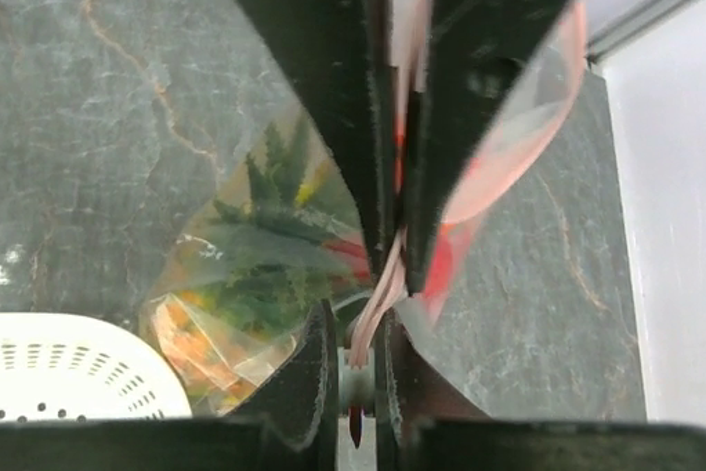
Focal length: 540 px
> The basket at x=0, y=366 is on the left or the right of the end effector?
left
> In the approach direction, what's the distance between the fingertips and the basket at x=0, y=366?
roughly 6.6 cm
